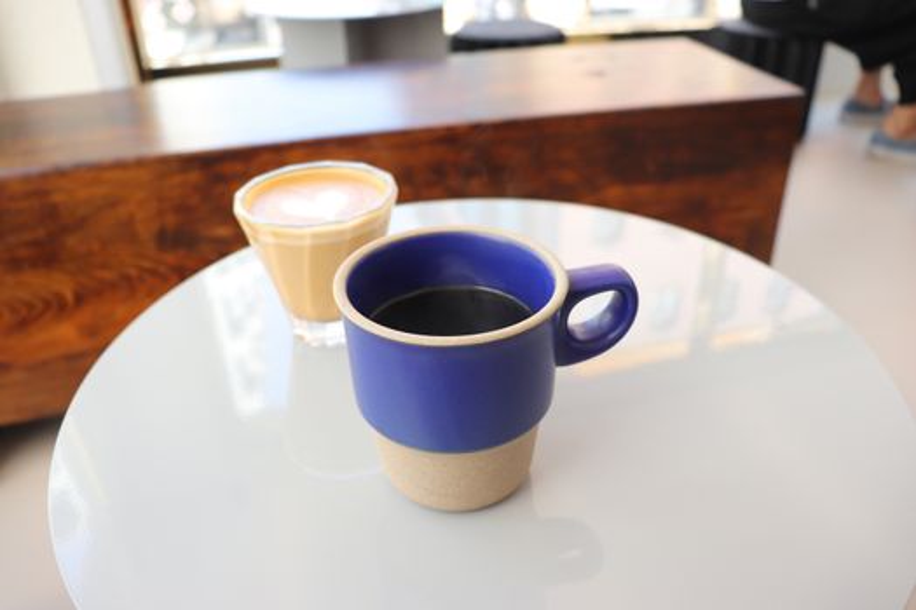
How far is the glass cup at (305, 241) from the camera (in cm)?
53.8
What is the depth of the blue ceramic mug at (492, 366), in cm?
37.7
